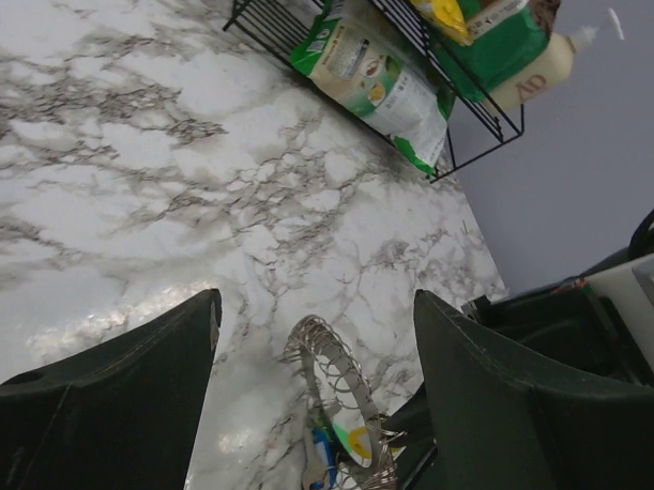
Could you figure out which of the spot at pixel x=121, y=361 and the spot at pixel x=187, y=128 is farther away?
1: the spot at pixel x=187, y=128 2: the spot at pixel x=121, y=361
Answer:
1: the spot at pixel x=187, y=128
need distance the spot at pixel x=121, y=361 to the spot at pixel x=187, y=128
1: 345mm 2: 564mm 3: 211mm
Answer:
1: 345mm
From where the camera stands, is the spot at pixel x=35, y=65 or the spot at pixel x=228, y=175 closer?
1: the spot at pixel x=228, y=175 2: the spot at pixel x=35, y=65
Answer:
2: the spot at pixel x=35, y=65
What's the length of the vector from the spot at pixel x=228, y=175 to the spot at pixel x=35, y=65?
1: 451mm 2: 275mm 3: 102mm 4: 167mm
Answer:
4: 167mm
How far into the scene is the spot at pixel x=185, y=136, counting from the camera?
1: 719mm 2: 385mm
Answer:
2: 385mm
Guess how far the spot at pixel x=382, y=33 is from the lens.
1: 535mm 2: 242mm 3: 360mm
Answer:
1: 535mm
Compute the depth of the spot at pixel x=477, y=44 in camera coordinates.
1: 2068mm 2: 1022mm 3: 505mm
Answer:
3: 505mm
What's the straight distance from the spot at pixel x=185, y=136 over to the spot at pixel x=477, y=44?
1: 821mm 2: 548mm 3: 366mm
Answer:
3: 366mm
